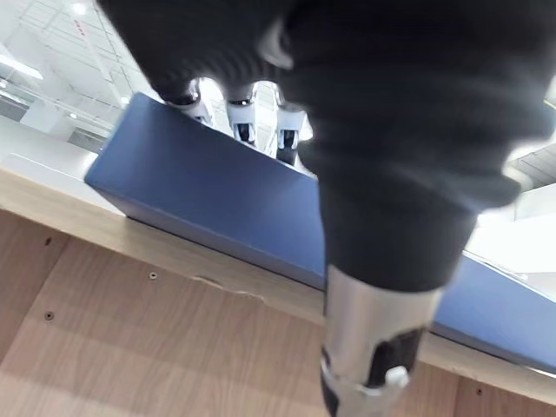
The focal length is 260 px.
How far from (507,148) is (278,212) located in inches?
2.90

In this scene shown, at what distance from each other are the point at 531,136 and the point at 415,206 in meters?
0.030

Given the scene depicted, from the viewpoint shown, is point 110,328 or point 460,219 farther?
point 110,328

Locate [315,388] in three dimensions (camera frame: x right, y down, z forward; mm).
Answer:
(43, 240, 365)

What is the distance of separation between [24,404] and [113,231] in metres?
0.337

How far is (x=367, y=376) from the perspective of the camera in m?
0.072

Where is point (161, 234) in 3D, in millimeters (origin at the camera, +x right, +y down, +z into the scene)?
(-61, 9, 129)

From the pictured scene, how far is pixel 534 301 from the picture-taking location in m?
0.142

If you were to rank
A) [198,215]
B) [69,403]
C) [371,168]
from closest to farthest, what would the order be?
1. [371,168]
2. [198,215]
3. [69,403]

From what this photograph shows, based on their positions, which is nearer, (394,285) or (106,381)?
(394,285)

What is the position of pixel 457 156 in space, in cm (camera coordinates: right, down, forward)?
(3.4, -1.2, 5.2)

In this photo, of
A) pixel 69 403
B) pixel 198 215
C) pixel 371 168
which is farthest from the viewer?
pixel 69 403

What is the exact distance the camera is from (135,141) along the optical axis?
0.095 meters

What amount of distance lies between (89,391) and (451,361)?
0.378 metres

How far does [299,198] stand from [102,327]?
0.332 meters

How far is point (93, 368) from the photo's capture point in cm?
30.7

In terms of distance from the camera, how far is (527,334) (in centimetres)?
13.9

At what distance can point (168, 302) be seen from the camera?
0.332 m

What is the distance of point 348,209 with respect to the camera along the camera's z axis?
60mm

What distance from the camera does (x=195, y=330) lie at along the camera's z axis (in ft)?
1.097

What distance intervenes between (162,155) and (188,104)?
22mm

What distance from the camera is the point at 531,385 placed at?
16.5cm

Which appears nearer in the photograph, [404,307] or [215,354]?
[404,307]
